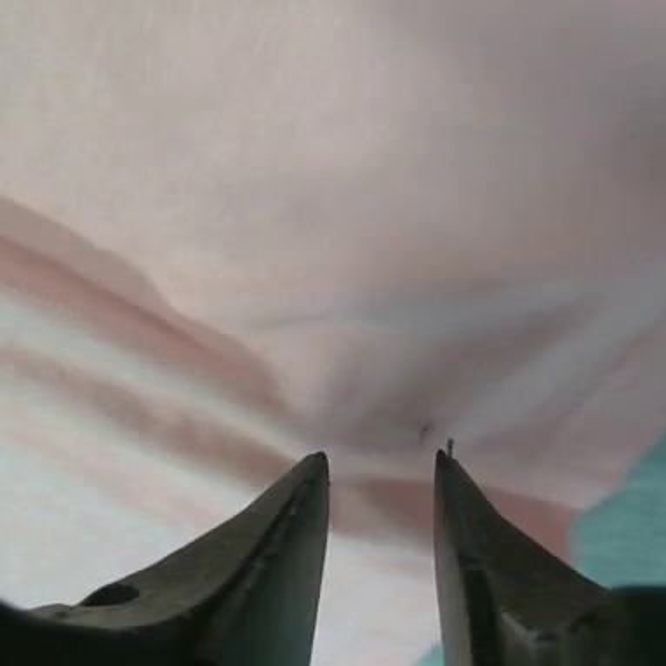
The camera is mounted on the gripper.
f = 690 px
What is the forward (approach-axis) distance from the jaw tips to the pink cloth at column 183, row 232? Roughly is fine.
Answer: 2 centimetres.
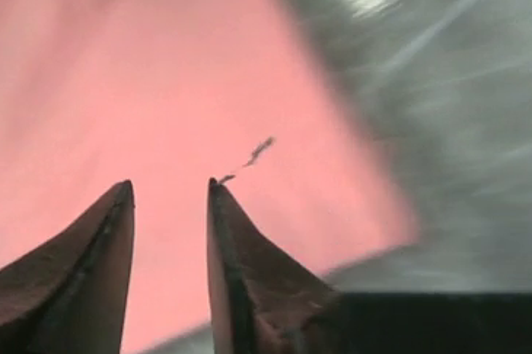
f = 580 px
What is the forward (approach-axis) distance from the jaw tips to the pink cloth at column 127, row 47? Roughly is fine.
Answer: 14 centimetres.
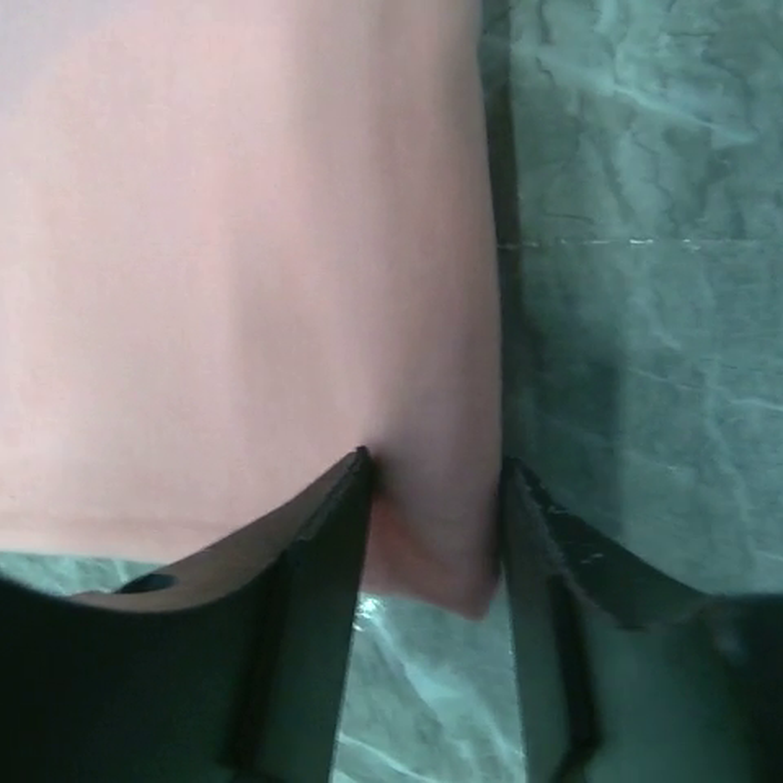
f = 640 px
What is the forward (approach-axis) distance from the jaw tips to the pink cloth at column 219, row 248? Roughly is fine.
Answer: 5 centimetres.
